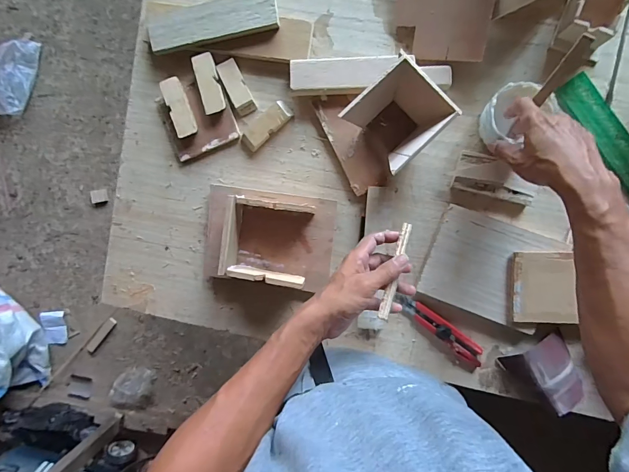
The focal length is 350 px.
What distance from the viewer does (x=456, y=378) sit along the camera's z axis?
1.856ft

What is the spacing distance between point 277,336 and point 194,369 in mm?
1301

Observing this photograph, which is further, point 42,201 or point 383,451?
point 42,201

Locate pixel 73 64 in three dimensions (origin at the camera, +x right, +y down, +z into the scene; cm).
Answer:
(-100.0, -71.0, 146.6)

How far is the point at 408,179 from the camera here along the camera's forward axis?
0.554 metres

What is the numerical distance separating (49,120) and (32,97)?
13.4 centimetres

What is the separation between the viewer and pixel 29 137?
4.916ft

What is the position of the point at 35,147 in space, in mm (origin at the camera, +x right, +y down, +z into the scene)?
(-1188, -378, 1508)

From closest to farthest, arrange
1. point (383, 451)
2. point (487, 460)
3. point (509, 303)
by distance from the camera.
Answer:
point (487, 460) → point (383, 451) → point (509, 303)

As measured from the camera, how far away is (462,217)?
52.9cm

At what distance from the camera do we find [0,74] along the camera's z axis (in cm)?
146.4

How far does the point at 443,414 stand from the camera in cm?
27.7

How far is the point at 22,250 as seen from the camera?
1.540 m

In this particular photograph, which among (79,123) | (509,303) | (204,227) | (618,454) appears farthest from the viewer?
(79,123)

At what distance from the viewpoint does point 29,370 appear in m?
1.506

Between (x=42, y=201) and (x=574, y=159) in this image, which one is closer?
(x=574, y=159)

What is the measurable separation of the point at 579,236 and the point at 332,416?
316 mm

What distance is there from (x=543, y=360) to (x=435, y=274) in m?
0.198

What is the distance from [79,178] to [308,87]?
1.355 metres

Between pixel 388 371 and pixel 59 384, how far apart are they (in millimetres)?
1706

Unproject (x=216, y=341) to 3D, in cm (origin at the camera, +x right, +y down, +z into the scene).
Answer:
(-41.2, 44.3, 148.9)

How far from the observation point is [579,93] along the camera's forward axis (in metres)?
0.517

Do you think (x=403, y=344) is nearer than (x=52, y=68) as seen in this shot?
Yes
